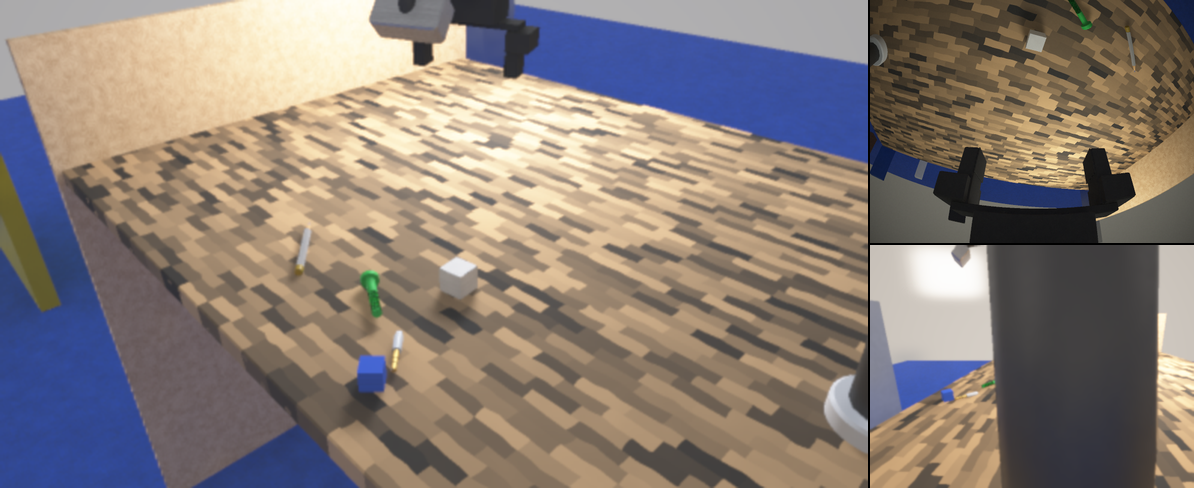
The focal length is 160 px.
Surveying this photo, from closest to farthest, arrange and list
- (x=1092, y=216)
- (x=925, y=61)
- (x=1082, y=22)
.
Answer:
(x=1092, y=216), (x=1082, y=22), (x=925, y=61)

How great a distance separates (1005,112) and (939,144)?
335mm

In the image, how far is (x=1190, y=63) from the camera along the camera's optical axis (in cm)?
29.6

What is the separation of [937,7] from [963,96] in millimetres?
237

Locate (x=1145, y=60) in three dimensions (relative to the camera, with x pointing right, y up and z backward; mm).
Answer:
(288, 155, -316)

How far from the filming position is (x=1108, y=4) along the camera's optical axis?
23.3 centimetres

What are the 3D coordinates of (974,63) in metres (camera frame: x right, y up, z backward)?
(-0.131, 0.130, -0.334)

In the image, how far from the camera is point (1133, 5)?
0.737 feet

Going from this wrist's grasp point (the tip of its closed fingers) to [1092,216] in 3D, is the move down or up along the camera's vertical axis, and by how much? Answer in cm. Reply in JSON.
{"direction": "down", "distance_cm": 2.4}

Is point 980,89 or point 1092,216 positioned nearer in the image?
point 1092,216

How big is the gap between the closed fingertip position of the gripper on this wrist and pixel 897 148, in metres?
0.83

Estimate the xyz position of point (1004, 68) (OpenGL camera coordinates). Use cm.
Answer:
(-6.4, 12.0, -34.7)

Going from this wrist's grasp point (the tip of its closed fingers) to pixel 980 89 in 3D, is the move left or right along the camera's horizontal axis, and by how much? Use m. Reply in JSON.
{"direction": "left", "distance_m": 0.132}

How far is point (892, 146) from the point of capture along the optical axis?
0.59 metres

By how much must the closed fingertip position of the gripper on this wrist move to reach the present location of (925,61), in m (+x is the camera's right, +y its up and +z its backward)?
(-0.264, 0.175, -0.188)

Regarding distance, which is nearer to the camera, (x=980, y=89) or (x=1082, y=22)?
(x=1082, y=22)

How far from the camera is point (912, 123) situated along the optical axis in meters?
0.47

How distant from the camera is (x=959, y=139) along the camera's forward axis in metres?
0.54

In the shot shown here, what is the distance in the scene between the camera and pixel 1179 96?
393mm

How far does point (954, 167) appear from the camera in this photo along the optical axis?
70.1 cm

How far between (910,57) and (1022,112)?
345 millimetres

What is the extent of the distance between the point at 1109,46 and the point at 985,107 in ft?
1.16

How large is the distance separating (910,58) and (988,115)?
0.905 feet

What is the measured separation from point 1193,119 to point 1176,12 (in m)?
1.10

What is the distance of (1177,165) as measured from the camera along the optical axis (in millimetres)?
483

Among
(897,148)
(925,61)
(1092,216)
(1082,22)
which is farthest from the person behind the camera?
(897,148)

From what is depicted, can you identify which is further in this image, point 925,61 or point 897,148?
point 897,148
